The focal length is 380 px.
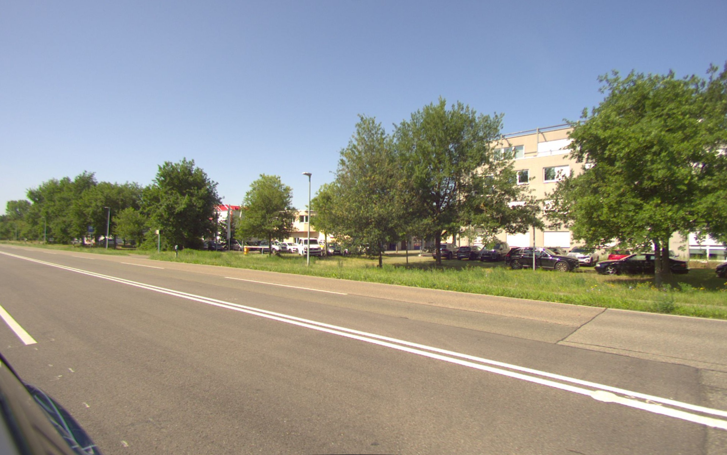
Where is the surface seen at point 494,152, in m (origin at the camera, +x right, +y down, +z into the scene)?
(9.69, -5.04, 26.77)

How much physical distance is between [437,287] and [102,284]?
34.1 feet

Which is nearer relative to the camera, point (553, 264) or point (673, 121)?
point (673, 121)

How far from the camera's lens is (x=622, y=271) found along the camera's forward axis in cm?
2231

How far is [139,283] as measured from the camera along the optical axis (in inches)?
463

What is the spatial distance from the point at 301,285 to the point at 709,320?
10.1 meters

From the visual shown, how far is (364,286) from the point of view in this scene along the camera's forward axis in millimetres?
12113

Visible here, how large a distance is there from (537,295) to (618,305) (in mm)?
1789

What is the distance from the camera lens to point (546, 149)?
4098cm

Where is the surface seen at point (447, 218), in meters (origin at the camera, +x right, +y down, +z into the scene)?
(6.69, -0.59, 28.10)

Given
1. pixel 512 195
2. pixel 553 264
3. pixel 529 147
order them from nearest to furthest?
pixel 553 264, pixel 512 195, pixel 529 147

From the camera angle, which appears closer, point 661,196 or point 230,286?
point 230,286

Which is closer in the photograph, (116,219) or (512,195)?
(512,195)

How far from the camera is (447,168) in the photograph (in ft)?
83.7

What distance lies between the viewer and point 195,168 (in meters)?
45.7

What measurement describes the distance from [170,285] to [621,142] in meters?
16.6

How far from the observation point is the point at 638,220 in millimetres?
13808

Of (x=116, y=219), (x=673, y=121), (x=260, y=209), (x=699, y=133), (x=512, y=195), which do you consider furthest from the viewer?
(x=116, y=219)

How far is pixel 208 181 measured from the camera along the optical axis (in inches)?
1779

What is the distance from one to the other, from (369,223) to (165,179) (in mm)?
28648

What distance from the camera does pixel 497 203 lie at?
2641cm

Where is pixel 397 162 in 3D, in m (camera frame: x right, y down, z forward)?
(2.60, -4.07, 25.01)

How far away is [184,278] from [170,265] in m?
9.18
